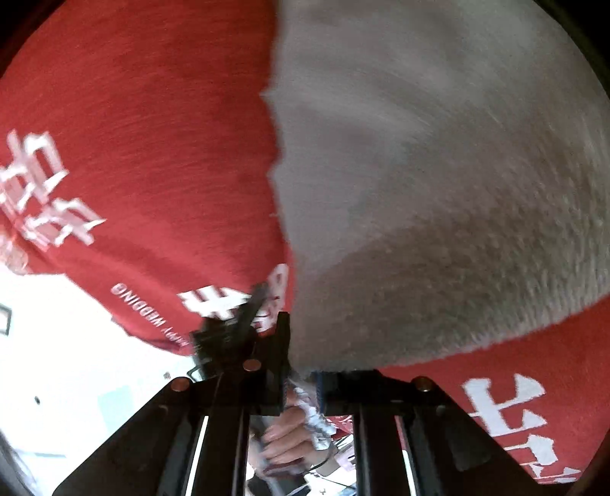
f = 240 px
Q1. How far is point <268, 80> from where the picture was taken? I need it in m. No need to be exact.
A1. About 0.18 m from the camera.

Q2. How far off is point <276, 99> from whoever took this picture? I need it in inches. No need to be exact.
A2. About 7 in.

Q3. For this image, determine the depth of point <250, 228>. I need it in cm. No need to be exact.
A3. 34 cm, roughly.

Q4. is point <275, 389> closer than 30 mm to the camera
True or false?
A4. false

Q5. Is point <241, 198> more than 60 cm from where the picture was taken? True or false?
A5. false

